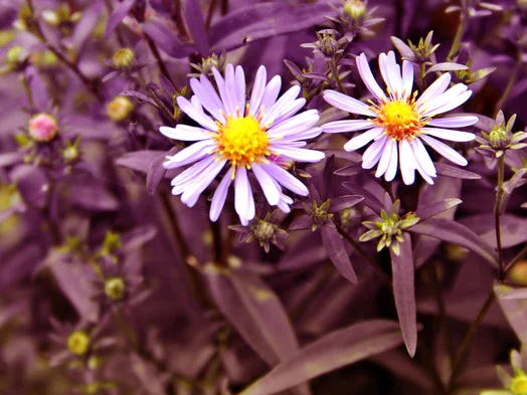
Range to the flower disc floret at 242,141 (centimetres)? The camera is 18.0 centimetres from the flower disc floret at 242,141.
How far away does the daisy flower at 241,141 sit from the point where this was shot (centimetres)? Estimated at 18.0 centimetres.
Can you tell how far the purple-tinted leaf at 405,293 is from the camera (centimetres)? The camera is 18.3 centimetres from the purple-tinted leaf at 405,293.
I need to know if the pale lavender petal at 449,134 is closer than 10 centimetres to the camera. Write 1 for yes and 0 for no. 0
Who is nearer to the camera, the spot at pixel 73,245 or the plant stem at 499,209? That's the plant stem at 499,209.
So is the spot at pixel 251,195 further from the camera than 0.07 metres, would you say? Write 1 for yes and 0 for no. 1
